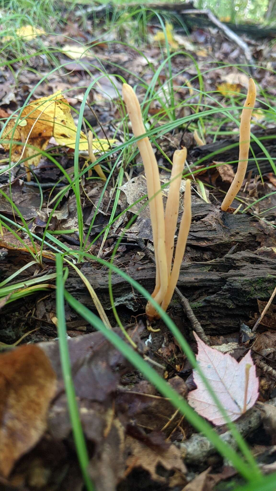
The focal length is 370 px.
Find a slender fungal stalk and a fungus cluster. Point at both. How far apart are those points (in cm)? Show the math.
Slender fungal stalk: at (152, 193), depth ≈ 14.4 cm
Fungus cluster: at (158, 209), depth ≈ 14.6 cm
Gap across the image ≈ 0.6 cm
Depth gap = 14.6 - 14.4 = 0.2 cm
Straight-line distance = √(gap across the image² + depth gap²) = √(0.6² + 0.2²) = 0.6 cm
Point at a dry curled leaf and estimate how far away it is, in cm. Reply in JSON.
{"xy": [223, 384], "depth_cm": 15.1}
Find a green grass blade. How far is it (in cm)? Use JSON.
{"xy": [164, 389], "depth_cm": 10.0}
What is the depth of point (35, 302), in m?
0.18
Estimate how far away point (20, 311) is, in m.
0.17
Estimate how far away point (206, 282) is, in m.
0.18
